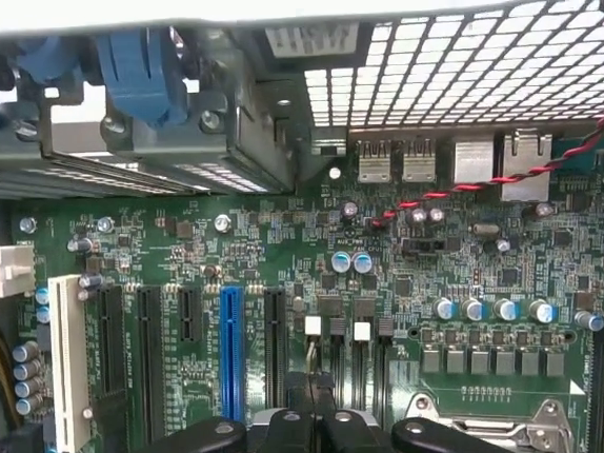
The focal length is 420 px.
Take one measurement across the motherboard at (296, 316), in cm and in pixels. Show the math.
Real size ≈ 27.1 cm
Endpoints: (20, 316), (599, 316)
Size in pixels = 599 − 20 = 579 px
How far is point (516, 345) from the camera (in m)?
0.182
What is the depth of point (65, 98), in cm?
8.4
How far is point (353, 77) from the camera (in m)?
0.094
